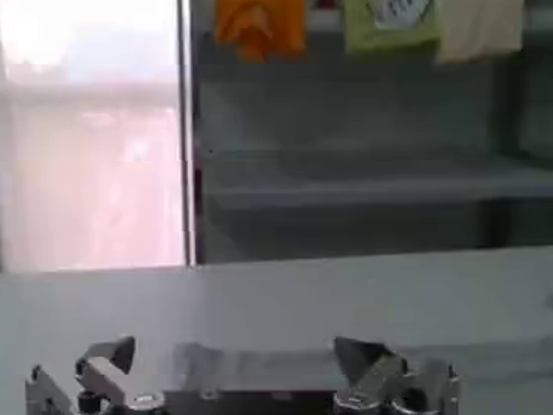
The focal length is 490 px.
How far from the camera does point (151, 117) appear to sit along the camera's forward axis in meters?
1.51

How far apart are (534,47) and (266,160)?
0.82 m

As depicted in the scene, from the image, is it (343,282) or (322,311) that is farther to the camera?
(343,282)

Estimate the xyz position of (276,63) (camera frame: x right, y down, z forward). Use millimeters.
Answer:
(-5, -390, 1366)

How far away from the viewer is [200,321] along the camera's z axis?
41.9cm

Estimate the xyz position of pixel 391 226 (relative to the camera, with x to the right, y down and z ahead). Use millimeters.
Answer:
(337, 58, 1538)

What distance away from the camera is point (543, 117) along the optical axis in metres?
1.54

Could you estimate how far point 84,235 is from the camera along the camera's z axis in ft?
5.20

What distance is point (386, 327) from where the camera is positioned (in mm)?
426

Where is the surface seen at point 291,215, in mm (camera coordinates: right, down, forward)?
(38, 26, 1470)

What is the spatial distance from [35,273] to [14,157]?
118.4 centimetres

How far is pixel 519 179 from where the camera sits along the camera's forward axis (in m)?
1.22

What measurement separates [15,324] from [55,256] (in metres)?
1.30

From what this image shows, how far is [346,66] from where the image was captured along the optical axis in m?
1.41

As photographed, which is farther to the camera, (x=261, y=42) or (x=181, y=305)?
(x=261, y=42)

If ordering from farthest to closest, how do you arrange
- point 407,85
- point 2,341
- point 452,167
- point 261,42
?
point 407,85 > point 452,167 > point 261,42 > point 2,341

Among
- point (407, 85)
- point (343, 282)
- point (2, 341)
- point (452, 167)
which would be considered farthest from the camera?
point (407, 85)

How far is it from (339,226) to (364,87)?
0.40 meters

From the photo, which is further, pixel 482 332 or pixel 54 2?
pixel 54 2

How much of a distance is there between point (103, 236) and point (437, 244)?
3.498 ft

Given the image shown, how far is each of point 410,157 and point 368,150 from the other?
0.13 metres

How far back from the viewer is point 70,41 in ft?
4.69

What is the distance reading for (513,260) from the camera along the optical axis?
0.58 meters
